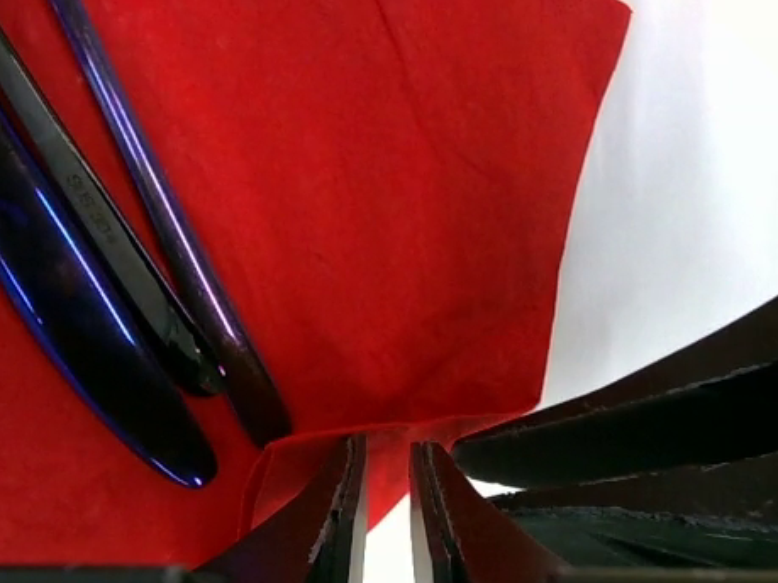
**Question:** Which way should the gripper move sideways to bump into the utensils at (44, 292), left or right, from the camera's view?
**Answer:** left

**Question:** If someone blew on the utensils at (44, 292) from the side facing the middle of the photo, which way would it drift in the image, right or left?
**Answer:** left

